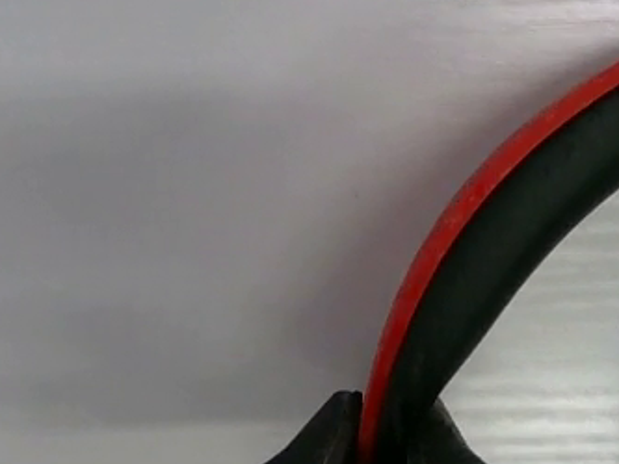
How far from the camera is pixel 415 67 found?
0.460 feet

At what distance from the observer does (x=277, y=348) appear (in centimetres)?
15.3

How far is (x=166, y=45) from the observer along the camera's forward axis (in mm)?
144

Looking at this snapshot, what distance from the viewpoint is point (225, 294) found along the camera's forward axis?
0.152m

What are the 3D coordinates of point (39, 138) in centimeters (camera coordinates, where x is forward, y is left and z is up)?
(14.9, 5.0, 1.7)

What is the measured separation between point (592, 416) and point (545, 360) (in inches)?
0.69

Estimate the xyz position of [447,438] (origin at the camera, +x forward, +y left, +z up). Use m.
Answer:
(0.106, -0.021, -0.031)

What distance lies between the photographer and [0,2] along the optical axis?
0.145 m

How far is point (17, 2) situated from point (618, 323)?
0.131 metres

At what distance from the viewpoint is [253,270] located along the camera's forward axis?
0.151m

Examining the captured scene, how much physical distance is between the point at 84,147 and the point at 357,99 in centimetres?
5.3

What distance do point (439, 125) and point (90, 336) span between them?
83 millimetres

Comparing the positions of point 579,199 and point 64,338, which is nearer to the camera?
point 579,199

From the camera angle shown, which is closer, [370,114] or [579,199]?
[579,199]

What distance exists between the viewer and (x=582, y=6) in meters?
0.135

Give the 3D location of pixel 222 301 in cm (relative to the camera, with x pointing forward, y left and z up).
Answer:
(15.2, 1.8, -1.4)

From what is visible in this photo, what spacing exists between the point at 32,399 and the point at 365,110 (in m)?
0.093

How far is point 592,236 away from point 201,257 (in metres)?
0.079

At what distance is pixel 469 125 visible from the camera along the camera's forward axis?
141 millimetres

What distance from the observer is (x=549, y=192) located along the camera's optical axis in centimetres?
11.5
